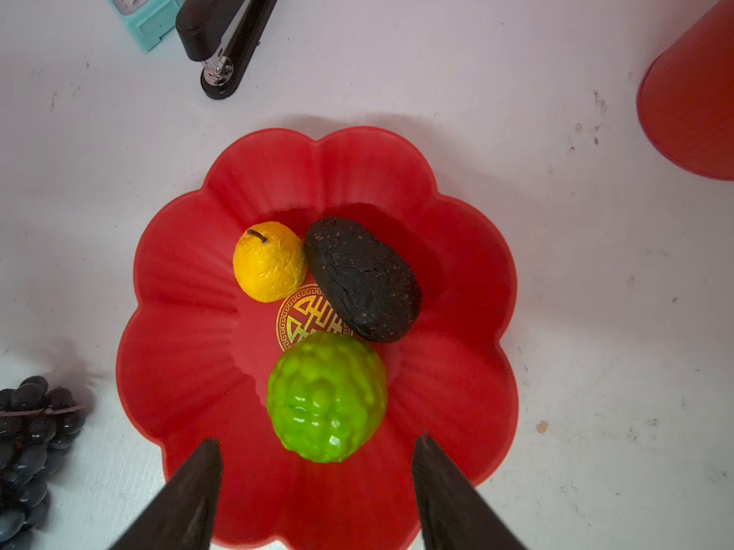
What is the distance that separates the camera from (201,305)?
23.4 cm

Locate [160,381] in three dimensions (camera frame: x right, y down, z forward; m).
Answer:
(-0.145, 0.070, 0.206)

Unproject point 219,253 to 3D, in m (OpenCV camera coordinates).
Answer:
(-0.118, -0.016, 0.240)

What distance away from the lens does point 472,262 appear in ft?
0.679

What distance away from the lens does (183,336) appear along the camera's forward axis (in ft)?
0.732

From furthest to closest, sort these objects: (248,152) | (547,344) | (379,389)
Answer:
1. (547,344)
2. (248,152)
3. (379,389)

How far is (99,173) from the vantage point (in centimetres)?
27.1

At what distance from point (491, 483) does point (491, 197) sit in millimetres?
186

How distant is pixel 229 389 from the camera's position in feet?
0.754

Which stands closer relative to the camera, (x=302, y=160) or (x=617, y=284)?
(x=302, y=160)

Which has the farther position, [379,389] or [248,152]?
[248,152]

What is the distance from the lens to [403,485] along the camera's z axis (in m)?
0.190

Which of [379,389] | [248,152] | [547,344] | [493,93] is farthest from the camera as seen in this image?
[493,93]

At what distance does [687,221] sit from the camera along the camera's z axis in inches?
9.92

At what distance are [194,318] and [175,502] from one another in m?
0.191

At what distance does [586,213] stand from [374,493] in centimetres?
22.9

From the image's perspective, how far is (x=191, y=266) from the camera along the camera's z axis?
23.0 centimetres

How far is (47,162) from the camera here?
0.274 meters

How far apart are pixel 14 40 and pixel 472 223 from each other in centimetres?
51.6

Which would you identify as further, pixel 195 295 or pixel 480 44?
pixel 480 44

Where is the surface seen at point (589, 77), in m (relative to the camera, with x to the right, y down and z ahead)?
(0.165, -0.140, 0.272)

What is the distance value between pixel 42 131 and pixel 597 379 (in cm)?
52.4

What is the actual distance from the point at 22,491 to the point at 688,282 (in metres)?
0.480
